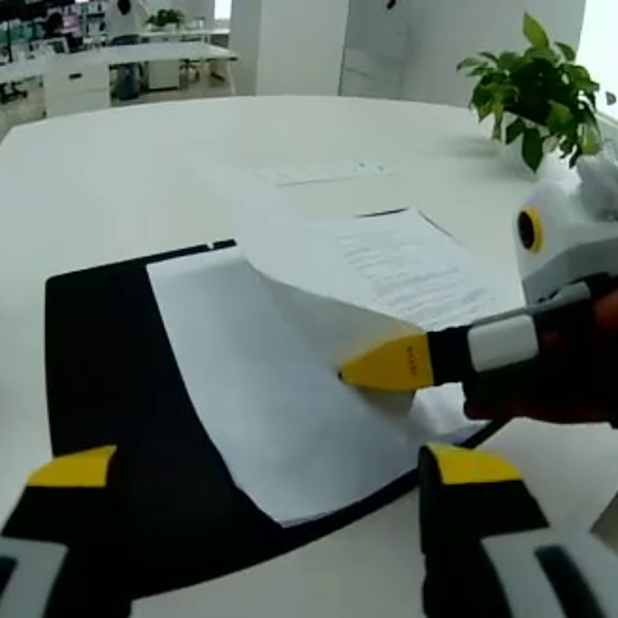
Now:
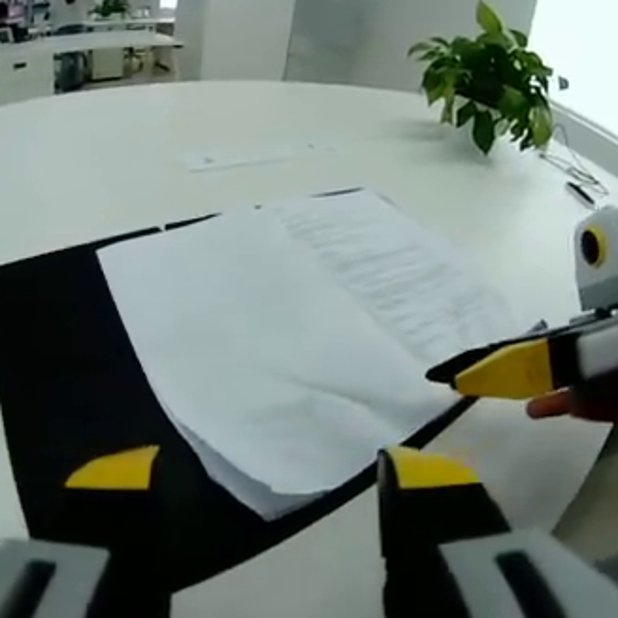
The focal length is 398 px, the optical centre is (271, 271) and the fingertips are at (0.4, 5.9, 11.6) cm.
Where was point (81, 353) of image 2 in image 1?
[127, 361]
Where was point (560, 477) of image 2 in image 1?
[596, 481]
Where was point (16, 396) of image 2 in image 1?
[61, 396]
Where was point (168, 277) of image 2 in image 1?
[215, 295]
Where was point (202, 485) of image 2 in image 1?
[227, 490]
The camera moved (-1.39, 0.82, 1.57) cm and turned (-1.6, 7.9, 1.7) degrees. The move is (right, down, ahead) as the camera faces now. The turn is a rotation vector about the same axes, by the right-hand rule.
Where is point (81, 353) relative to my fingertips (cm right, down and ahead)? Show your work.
In image 1: (127, 361)
Lens distortion: too large to triangulate
Depth ≈ 26.9 cm
Right of the camera ≈ -14.2 cm
Down from the camera ≈ 6.1 cm
From the fingertips = (right, down, depth) − fingertips = (-14.2, 6.1, 26.9) − (0.4, 5.9, 11.6) = (-14.6, 0.2, 15.3) cm
Between the fingers? no
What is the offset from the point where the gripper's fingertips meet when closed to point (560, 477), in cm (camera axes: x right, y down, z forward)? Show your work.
In image 1: (596, 481)
Lens distortion: too large to triangulate
Depth ≈ 21.8 cm
Right of the camera ≈ 22.6 cm
Down from the camera ≈ 16.2 cm
From the fingertips = (right, down, depth) − fingertips = (22.6, 16.2, 21.8) − (0.4, 5.9, 11.6) = (22.2, 10.3, 10.2) cm
Between the fingers? no
